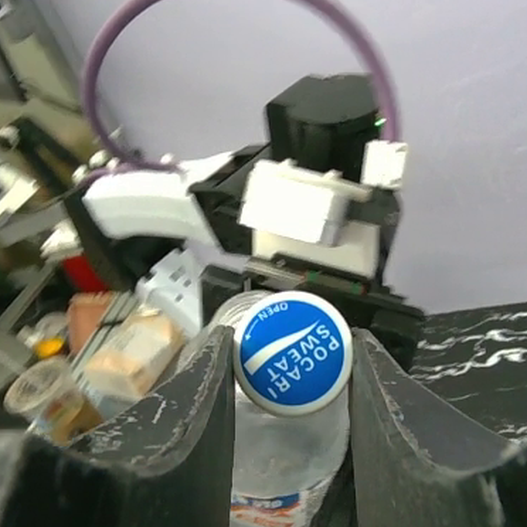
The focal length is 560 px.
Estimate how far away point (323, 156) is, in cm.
29.0
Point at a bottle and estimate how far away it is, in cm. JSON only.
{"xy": [291, 388], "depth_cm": 12.8}
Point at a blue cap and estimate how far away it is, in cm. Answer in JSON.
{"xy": [293, 339], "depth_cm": 13.0}
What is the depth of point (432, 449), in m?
0.070
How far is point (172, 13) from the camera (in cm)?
68.4
